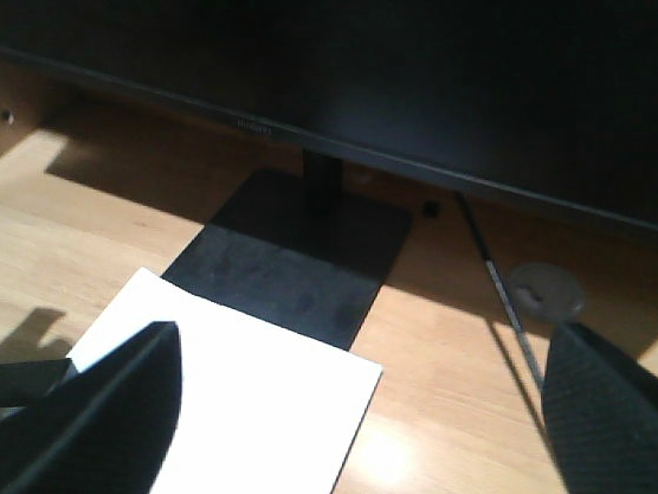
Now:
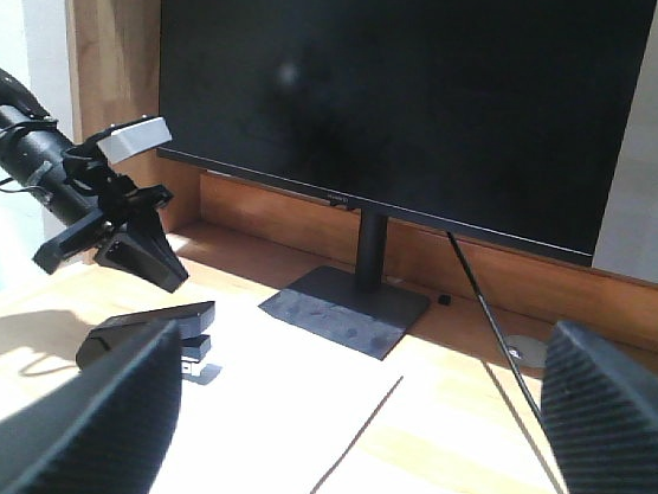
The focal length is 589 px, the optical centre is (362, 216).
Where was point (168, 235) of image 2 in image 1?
[34, 135]
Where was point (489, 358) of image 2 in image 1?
[496, 313]
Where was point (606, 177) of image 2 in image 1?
out of view
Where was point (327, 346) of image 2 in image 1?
[273, 335]
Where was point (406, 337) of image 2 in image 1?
[381, 291]
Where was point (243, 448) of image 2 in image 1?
out of view
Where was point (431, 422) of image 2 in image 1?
[427, 459]
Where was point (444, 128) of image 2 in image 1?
[426, 18]
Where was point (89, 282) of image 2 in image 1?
out of view
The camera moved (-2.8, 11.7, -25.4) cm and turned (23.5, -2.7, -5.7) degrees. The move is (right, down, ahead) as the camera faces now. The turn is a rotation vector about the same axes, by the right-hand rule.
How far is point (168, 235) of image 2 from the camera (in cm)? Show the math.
In image 1: (34, 135)
Lens distortion: small
With the camera's turn undone = (34, 135) rotated by (-23.5, 2.7, 5.7) degrees = (62, 348)
Parallax in y = 348 - 235 = 113 px
Pixels from centre = 348 - 216 = 132 px
Depth = (focal length * move down - pixels from centre * move ahead) / parallax = (589 * 11.7 - 132 * (-25.4)) / 113 = (6891.3 - (-3352.8)) / 113 = 10244.1 / 113 = 90.7 cm
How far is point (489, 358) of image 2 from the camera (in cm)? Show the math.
In image 1: (496, 313)
Lens distortion: small
With the camera's turn undone = (496, 313) rotated by (-23.5, 2.7, 5.7) degrees = (527, 618)
Parallax in y = 618 - 358 = 260 px
Pixels from centre = 618 - 216 = 402 px
Depth = (focal length * move down - pixels from centre * move ahead) / parallax = (589 * 11.7 - 402 * (-25.4)) / 260 = (6891.3 - (-10210.8)) / 260 = 17102.1 / 260 = 65.8 cm
